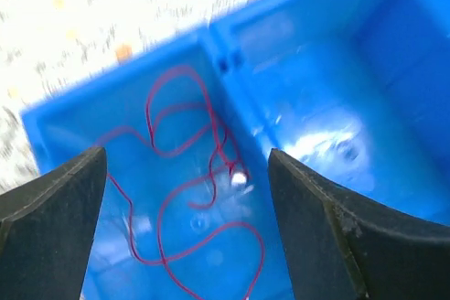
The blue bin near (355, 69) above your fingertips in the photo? Yes.
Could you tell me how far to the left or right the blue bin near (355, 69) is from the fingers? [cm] 16.2 centimeters right or so.
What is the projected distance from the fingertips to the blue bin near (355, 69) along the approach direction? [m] 0.176 meters more.
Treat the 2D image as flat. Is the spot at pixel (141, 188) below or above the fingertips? The spot at pixel (141, 188) appears below the fingertips in the 2D image.
